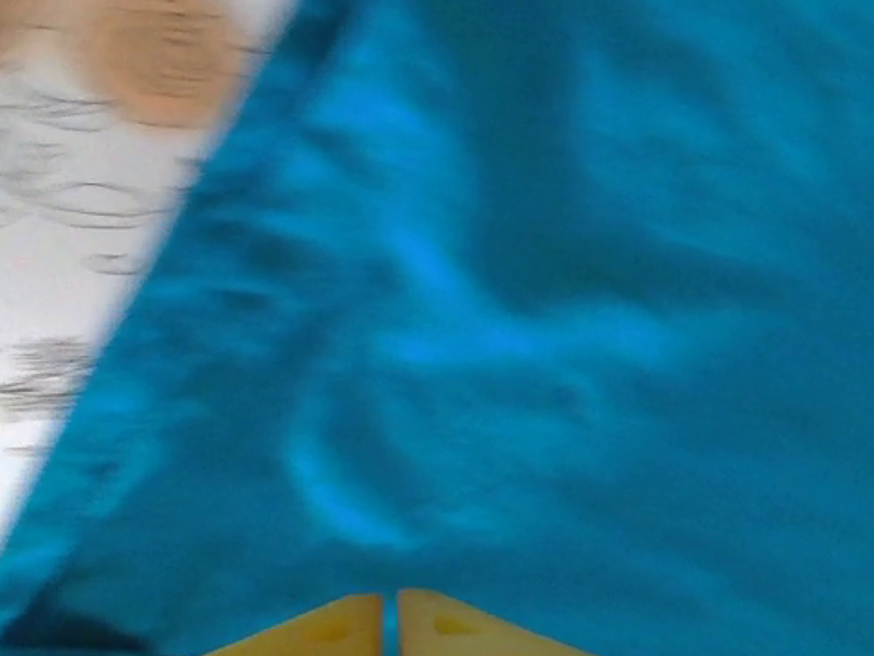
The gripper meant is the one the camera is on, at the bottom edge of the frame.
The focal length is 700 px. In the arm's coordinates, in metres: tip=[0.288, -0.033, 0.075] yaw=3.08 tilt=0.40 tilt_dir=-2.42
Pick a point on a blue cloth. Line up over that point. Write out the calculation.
Blue cloth: at (538, 311)
Going straight down, the gripper lands at: (309, 484)
Error right in the picture ≈ 0.053 m
Error up in the picture ≈ 0.035 m
Picture right, in the arm's axes = (cos(yaw), sin(yaw)) = (cos(3.08), sin(3.08)) = (-0.998, 0.062)
Picture up, in the arm's axes = (-sin(yaw), cos(yaw)) = (-0.062, -0.998)
Move = error right × picture right + error up × picture up = 0.053 × (-0.998, 0.062) + 0.035 × (-0.062, -0.998) = (-0.055, -0.032) m
New position = tip + move = (0.288, -0.033) + (-0.055, -0.032) = (0.233, -0.065) m
Distance to move = √((-0.055)² + (-0.032)²) = 0.064 m
Lined up before moving (within 0.02 m)? 0.064 ≥ 0.02, so no
